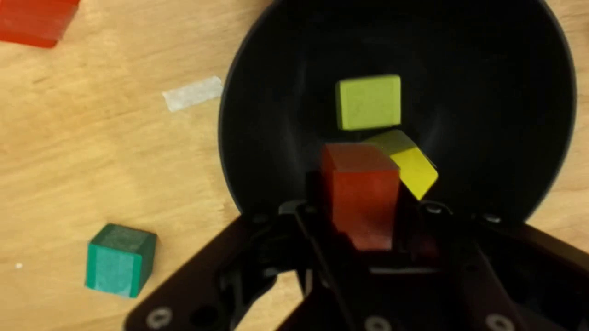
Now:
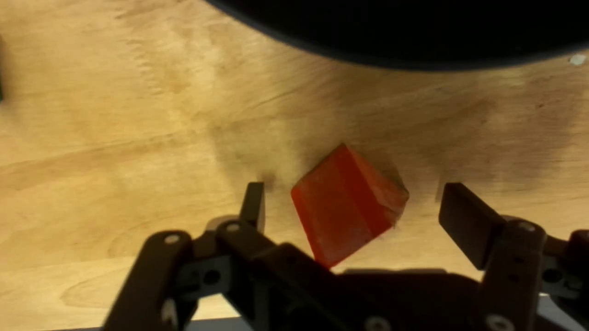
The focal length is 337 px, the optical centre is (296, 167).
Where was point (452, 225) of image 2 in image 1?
on the gripper
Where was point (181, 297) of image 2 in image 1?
on the gripper
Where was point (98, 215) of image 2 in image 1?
out of view
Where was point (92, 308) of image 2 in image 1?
out of view
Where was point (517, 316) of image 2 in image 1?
on the gripper
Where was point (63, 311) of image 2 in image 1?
out of view
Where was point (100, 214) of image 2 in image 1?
out of view
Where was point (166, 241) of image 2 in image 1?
on the gripper
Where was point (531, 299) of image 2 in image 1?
on the gripper
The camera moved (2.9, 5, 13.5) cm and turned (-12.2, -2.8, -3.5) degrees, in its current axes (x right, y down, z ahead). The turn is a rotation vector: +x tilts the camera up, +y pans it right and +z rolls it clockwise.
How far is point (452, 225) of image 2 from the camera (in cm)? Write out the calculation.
Match in image 1: it moves with the camera, so can't triangulate
Estimated depth ≈ 15.2 cm
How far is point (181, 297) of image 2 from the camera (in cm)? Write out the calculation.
Match in image 1: it moves with the camera, so can't triangulate
Estimated depth ≈ 10.8 cm
